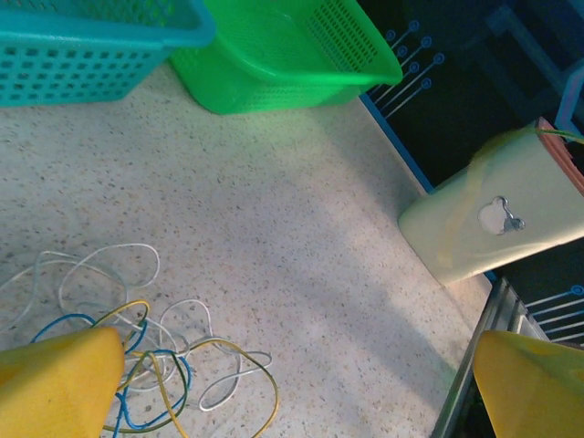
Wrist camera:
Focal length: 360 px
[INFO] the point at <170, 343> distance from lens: 24.3 centimetres
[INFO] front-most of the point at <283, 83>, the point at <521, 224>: The point at <283, 83>
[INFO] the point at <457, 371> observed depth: 42.3 centimetres
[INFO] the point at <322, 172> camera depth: 45.6 centimetres
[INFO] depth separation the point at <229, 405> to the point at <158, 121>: 8.5 centimetres
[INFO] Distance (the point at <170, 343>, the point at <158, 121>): 20.2 centimetres
